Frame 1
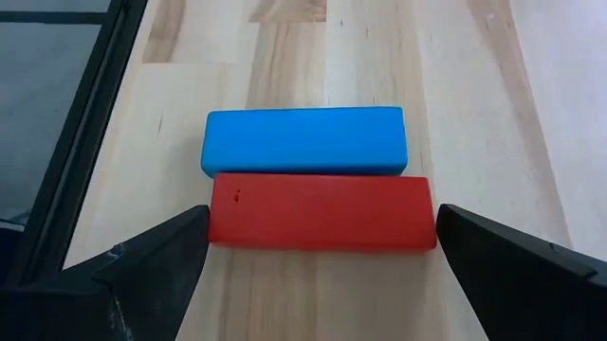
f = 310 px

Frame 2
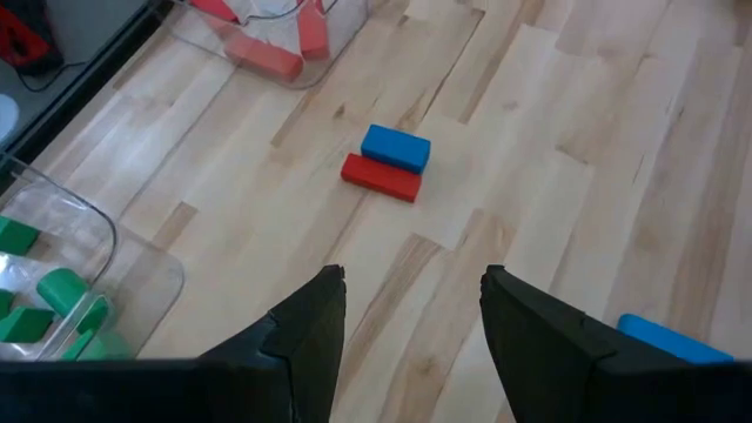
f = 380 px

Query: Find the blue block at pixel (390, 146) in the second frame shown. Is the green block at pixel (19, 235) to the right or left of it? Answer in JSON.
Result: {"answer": "left"}
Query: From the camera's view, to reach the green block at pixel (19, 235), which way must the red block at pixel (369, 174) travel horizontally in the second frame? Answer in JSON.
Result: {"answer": "left"}
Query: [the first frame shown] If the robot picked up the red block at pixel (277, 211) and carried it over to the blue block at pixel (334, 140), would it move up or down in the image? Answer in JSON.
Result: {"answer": "up"}
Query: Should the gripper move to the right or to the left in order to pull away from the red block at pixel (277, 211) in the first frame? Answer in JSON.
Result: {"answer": "right"}
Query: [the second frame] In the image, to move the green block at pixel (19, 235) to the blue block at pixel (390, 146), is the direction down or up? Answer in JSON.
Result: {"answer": "up"}
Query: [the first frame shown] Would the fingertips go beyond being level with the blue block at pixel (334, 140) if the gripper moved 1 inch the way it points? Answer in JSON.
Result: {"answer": true}
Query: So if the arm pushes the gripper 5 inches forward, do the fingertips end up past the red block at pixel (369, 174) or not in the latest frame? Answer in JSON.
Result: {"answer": false}
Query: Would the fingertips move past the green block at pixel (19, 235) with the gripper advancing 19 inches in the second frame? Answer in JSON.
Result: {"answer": true}
